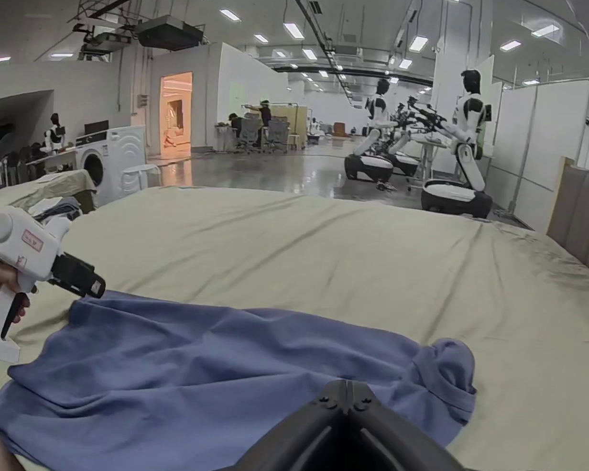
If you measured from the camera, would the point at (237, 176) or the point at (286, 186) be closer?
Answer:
point at (286, 186)
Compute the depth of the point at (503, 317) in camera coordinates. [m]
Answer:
0.38
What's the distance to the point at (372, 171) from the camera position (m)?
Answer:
3.80
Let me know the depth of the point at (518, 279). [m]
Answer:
0.51
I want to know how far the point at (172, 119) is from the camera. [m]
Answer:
7.66
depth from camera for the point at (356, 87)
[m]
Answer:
7.41
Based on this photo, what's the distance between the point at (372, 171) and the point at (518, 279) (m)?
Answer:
3.50
